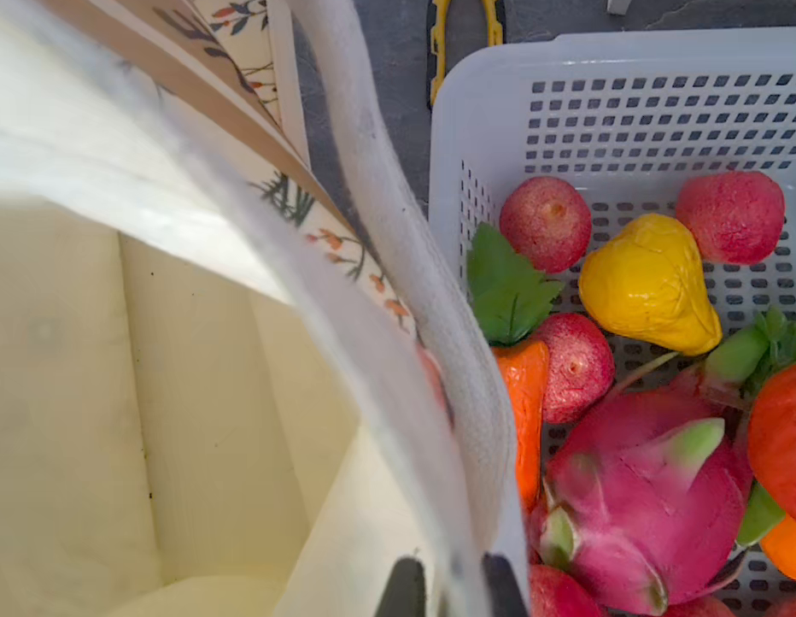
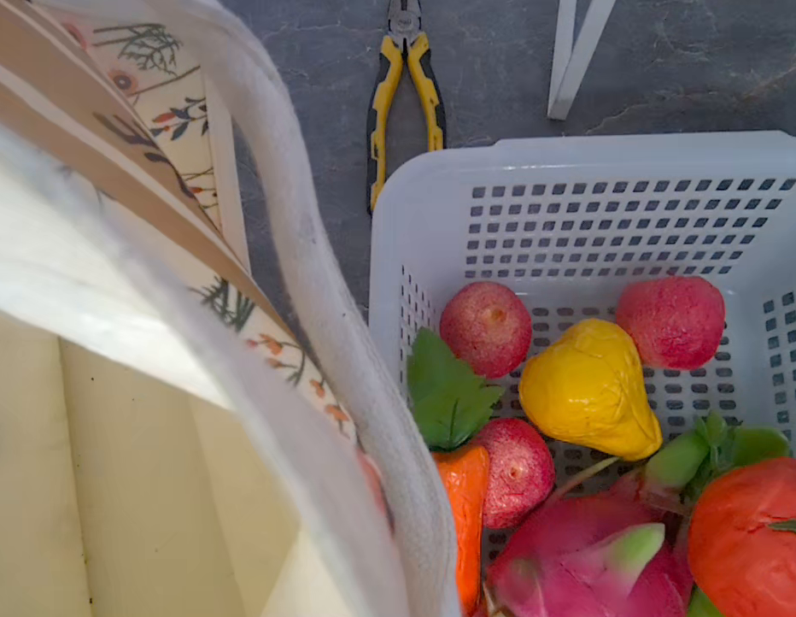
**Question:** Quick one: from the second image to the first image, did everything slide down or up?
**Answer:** Up.

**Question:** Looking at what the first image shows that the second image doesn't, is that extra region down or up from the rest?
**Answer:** Down.

